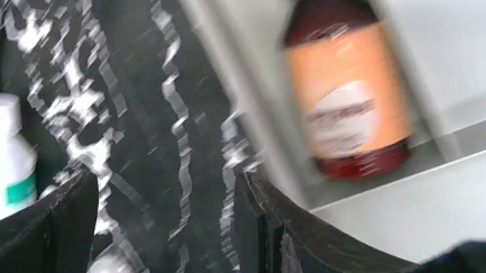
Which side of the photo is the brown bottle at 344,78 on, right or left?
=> Right.
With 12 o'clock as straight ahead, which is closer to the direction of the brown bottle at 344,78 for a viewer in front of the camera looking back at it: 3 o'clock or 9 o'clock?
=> 9 o'clock.
